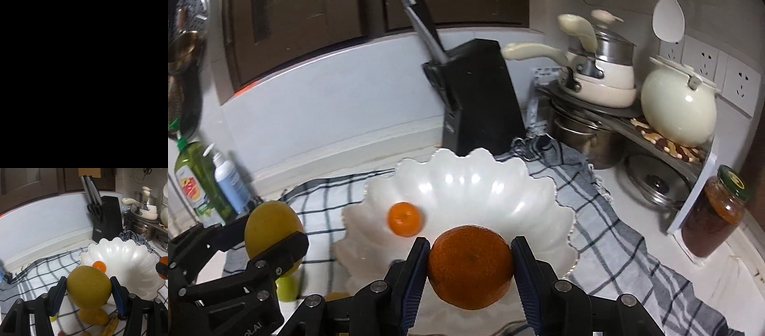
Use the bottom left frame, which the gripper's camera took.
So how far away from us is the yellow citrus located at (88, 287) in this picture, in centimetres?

approx. 8.8 centimetres

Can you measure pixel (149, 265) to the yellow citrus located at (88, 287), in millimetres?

approx. 304 millimetres

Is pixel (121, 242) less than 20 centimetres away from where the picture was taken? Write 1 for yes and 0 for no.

0

